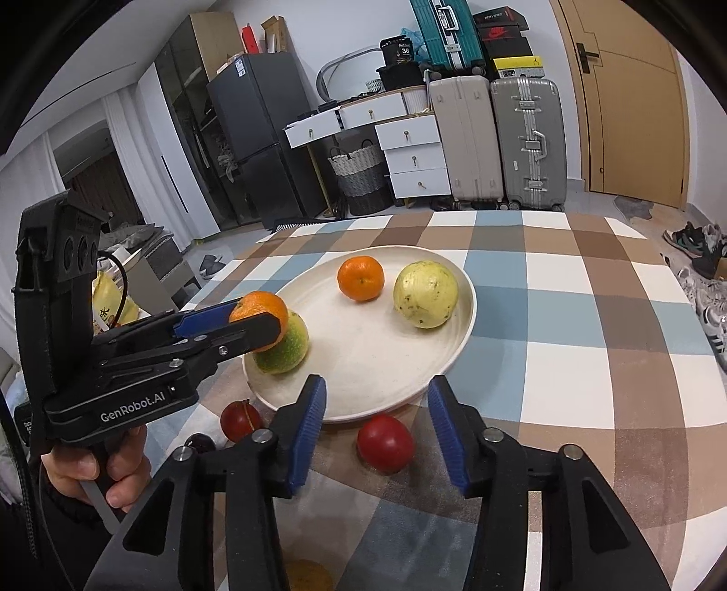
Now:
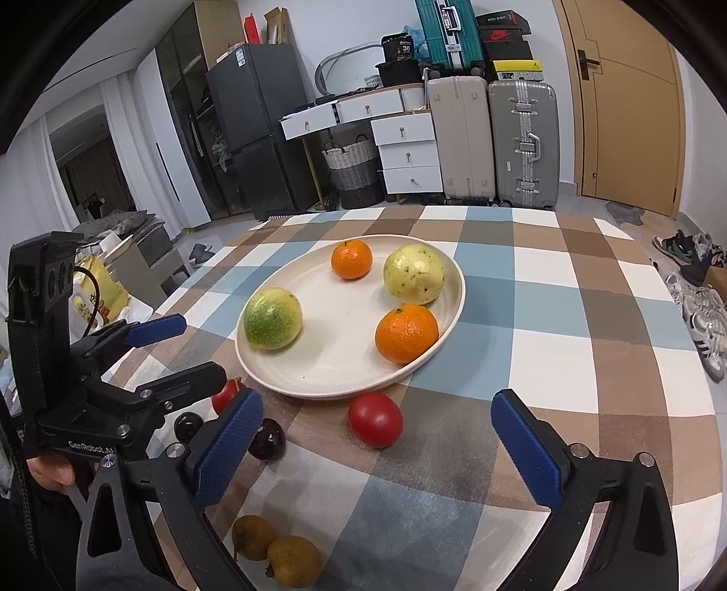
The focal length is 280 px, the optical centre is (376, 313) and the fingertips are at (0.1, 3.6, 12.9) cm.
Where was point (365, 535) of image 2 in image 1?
[375, 559]
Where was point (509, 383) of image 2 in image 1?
[523, 399]
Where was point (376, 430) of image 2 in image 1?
[386, 453]
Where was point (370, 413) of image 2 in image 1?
[380, 436]
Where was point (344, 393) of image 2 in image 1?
[354, 417]
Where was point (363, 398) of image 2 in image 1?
[373, 421]
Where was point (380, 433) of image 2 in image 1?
[390, 456]
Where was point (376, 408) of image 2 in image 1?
[386, 432]
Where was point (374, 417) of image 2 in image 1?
[384, 441]
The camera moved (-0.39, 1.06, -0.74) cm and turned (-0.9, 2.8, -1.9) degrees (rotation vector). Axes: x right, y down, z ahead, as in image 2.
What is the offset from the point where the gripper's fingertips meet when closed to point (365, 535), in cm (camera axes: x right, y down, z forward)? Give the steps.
In image 1: (375, 559)
Lens distortion: too large to triangulate
Depth ≈ 12.0 cm
Right of the camera ≈ -0.7 cm
Down from the camera ≈ 12.4 cm
Offset = (right, down, depth) - fingertips = (-0.7, 12.4, 12.0) - (0.1, 3.6, 12.9) = (-0.8, 8.8, -0.9) cm
Between the fingers? no
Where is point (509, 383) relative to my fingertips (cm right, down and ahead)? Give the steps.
In image 1: (523, 399)
Lens distortion: too large to triangulate
Depth ≈ 17.6 cm
Right of the camera ≈ 9.3 cm
Down from the camera ≈ 4.8 cm
Offset = (right, down, depth) - fingertips = (9.3, 4.8, 17.6) - (0.1, 3.6, 12.9) = (9.2, 1.2, 4.7) cm
Between the fingers? no
